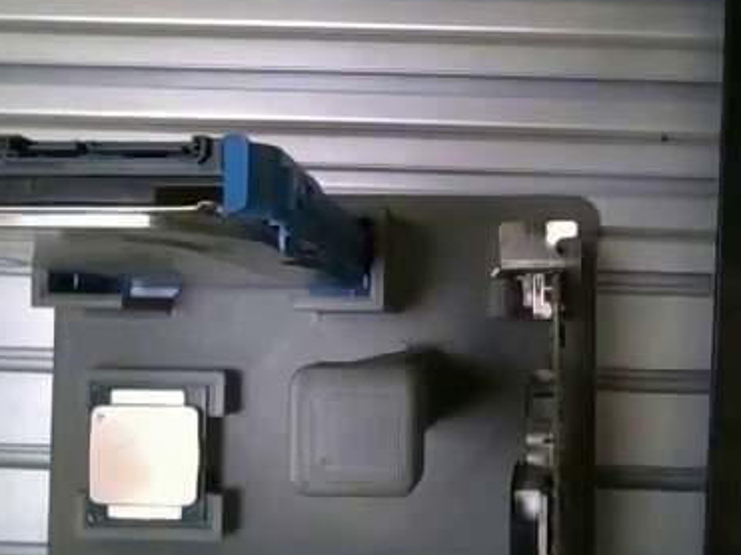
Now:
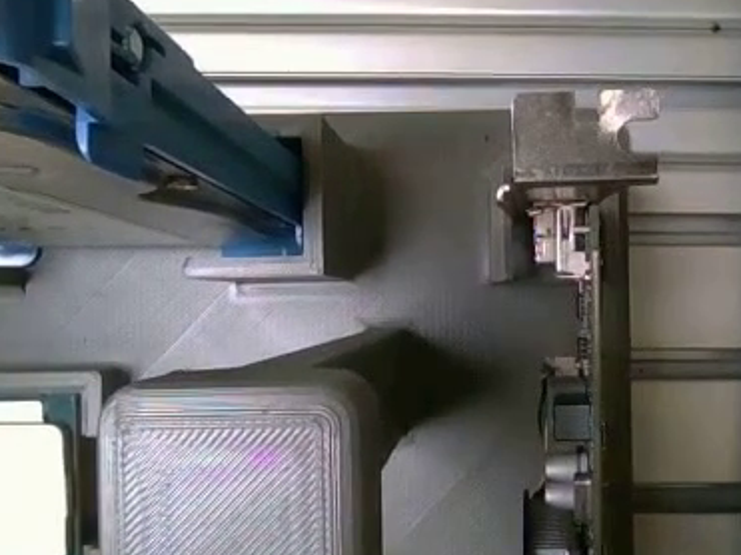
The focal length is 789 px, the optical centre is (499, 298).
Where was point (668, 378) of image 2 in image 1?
[623, 390]
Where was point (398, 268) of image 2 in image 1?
[430, 306]
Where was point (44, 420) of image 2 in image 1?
[185, 404]
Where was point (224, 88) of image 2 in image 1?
[313, 175]
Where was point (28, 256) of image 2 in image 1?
[174, 290]
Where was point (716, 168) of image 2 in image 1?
[661, 239]
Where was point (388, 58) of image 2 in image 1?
[429, 156]
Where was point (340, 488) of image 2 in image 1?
[405, 415]
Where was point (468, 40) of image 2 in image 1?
[486, 145]
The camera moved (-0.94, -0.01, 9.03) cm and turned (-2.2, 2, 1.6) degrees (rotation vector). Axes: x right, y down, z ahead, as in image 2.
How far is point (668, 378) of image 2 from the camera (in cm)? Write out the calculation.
In image 1: (623, 390)
Lens distortion: small
Corrected for the turn = (623, 390) rotated by (2.2, -2, -1.6) degrees = (597, 356)
Shift in x = 597 - 668 = -71 px
Pixels from centre = 597 - 499 = 98 px
Depth = (focal length * move right - pixels from centre * move ahead) / shift = (789 * (-0.94) - 98 * 9.03) / (-71) = (-741.66 - 884.94) / (-71) = -1626.6 / (-71) = 22.9 cm
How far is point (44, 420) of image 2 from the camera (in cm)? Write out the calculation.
In image 1: (185, 404)
Lens distortion: small
Corrected for the turn = (185, 404) rotated by (2.2, -2, -1.6) degrees = (157, 384)
Shift in x = 157 - 44 = 113 px
Pixels from centre = 157 - 499 = -342 px
Depth = (focal length * move right - pixels from centre * move ahead) / shift = (789 * (-0.94) - (-342) * 9.03) / 113 = (-741.66 - (-3088.26)) / 113 = 2346.6 / 113 = 20.8 cm
